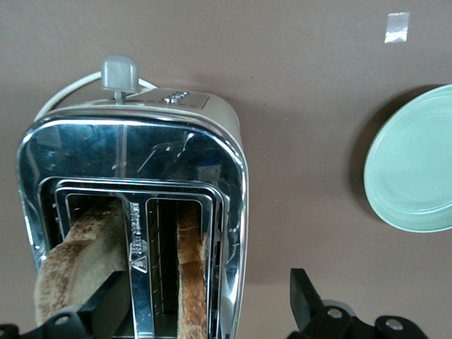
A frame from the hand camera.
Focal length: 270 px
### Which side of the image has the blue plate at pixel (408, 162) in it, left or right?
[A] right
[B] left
[A] right

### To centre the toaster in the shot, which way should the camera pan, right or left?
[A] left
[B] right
[A] left

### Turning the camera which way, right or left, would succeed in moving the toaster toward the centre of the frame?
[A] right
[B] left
[B] left

